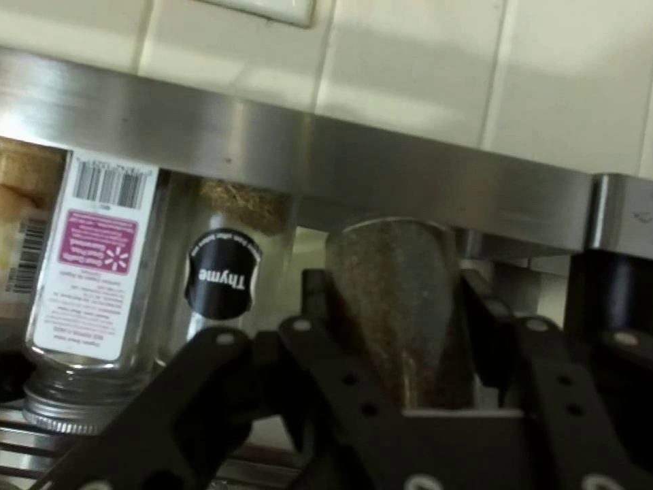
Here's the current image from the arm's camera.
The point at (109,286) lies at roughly 166 mm from the camera.
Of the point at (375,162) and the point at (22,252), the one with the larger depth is the point at (22,252).
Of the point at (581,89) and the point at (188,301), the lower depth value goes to the point at (188,301).
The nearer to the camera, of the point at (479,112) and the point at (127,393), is the point at (127,393).
